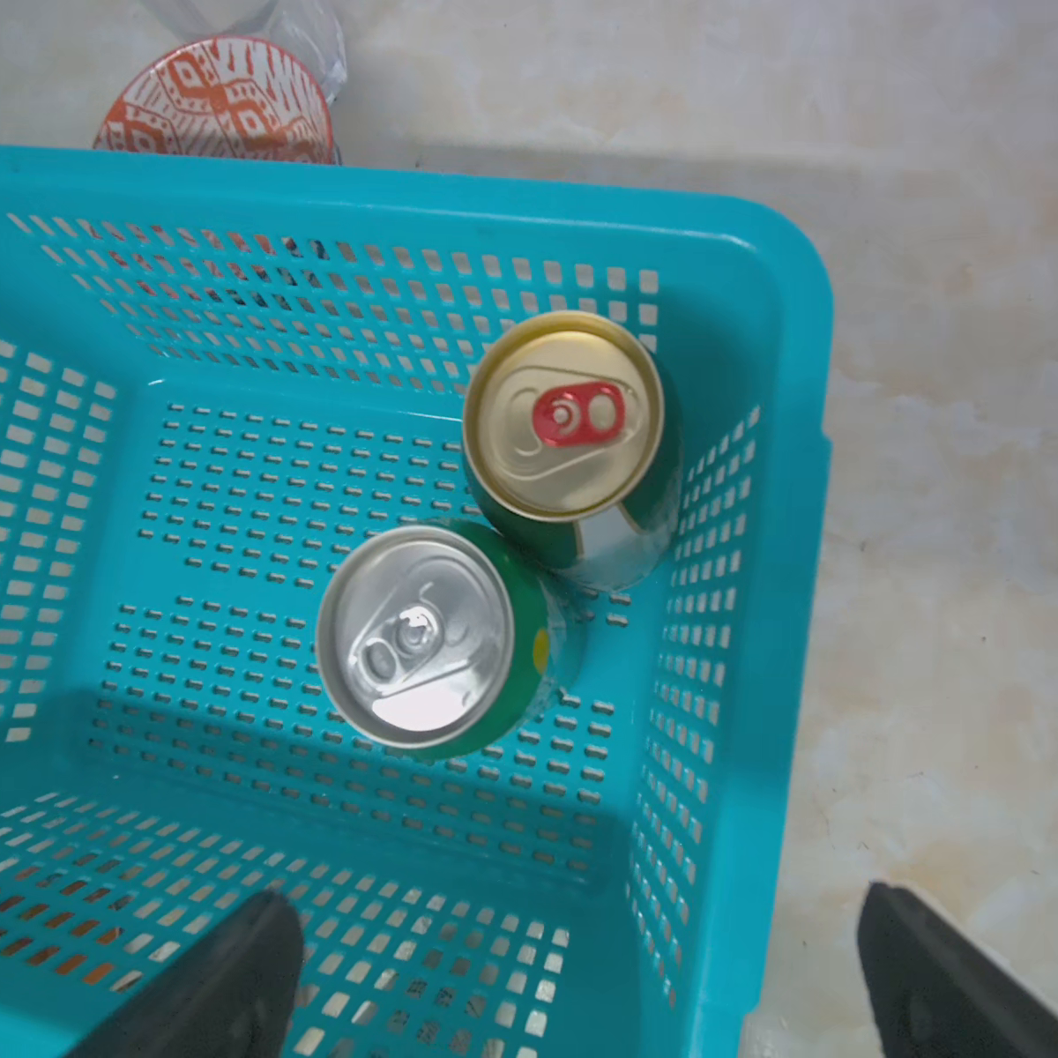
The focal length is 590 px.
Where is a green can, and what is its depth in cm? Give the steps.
Location: (449, 633)
Edge pixels: (341, 563), (534, 716)
Apparent size = sqrt((534 - 341)**2 + (716 - 563)**2) = 246 px
Real size ~ 6.5 cm
Distance = focal length * real size / apparent size = 590 * 6.5 / 246 = 15.6 cm
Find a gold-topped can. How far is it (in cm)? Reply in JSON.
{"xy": [572, 416], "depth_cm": 15.7}
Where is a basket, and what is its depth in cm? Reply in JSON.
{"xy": [120, 387], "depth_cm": 29.2}
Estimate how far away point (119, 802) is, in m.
0.27
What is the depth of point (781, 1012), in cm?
23.7
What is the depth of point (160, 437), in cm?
30.2
